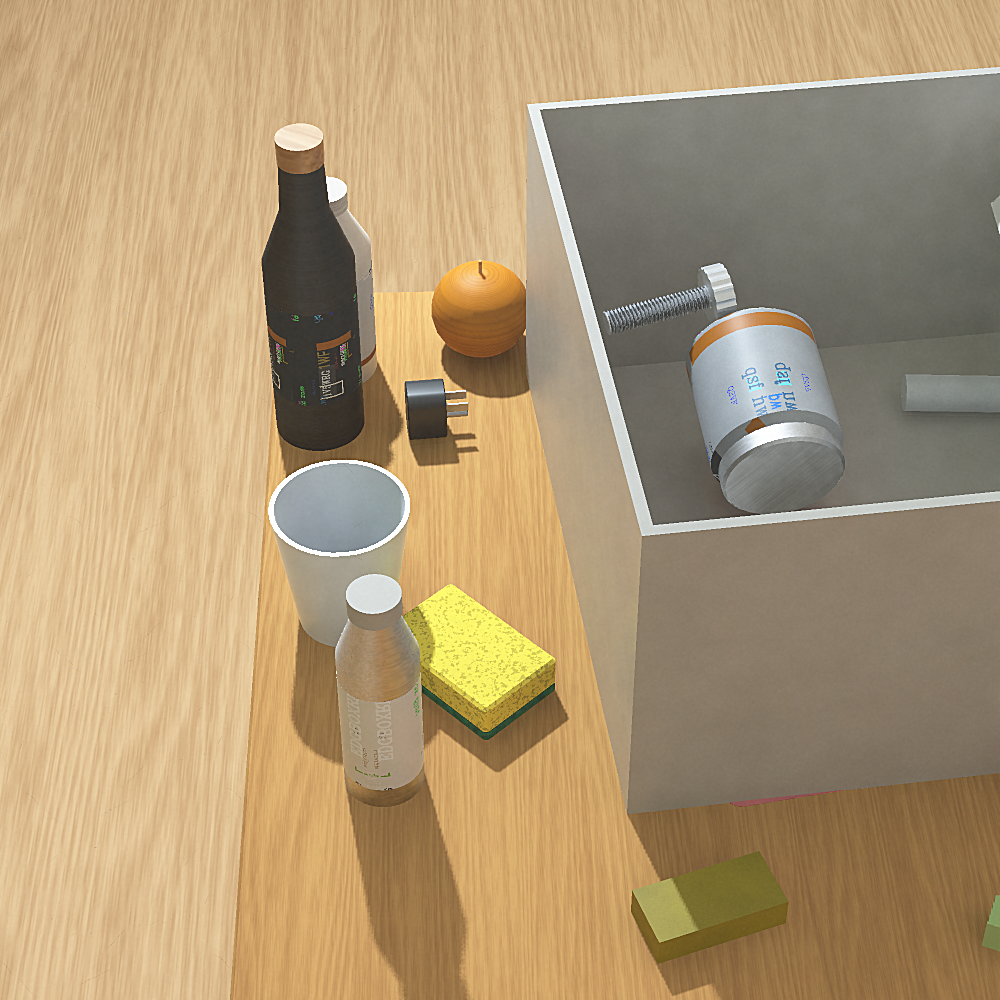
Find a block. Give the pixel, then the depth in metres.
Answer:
(709,907), 1.212 metres

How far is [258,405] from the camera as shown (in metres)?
2.988

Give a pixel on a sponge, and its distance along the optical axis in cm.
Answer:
(477, 662), 133.4 cm

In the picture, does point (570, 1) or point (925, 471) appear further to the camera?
point (570, 1)

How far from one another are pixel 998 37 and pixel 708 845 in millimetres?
2664

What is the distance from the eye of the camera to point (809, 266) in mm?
1537

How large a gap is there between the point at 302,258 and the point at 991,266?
487 mm

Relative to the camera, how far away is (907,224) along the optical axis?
1524 millimetres

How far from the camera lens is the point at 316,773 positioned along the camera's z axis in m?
1.307

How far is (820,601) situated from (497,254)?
2.093 meters

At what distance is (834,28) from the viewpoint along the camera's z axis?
12.076 feet

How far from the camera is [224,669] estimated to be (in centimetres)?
263.7

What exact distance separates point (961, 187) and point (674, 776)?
487 millimetres

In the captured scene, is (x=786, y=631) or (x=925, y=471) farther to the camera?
(x=925, y=471)

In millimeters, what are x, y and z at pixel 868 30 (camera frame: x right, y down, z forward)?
(603, -768, 3676)

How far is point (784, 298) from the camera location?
1.553 metres

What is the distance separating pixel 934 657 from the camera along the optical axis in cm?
122.9

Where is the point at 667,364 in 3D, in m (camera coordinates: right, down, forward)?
(0.117, -0.095, 1.576)

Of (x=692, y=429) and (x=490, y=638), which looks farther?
(x=692, y=429)
